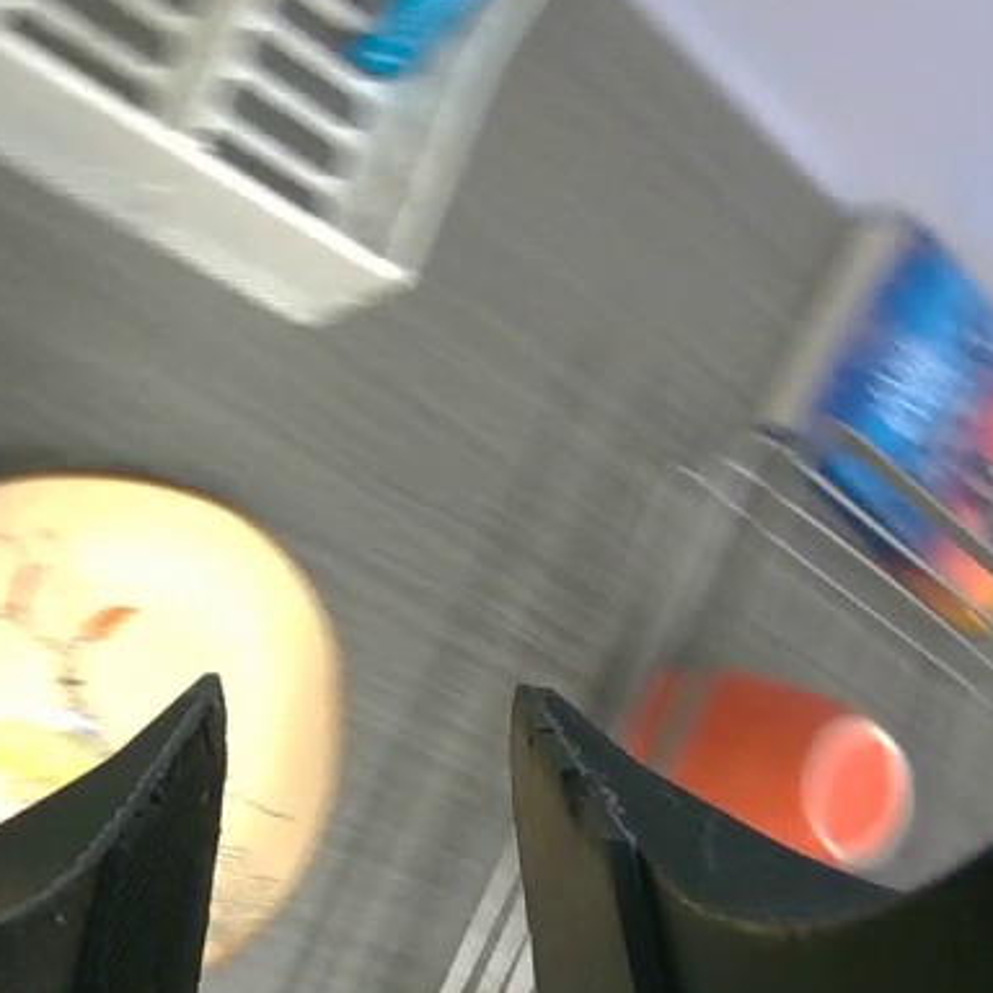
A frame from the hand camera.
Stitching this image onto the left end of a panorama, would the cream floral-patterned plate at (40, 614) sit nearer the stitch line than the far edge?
No.
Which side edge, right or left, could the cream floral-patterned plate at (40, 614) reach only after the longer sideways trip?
Right.
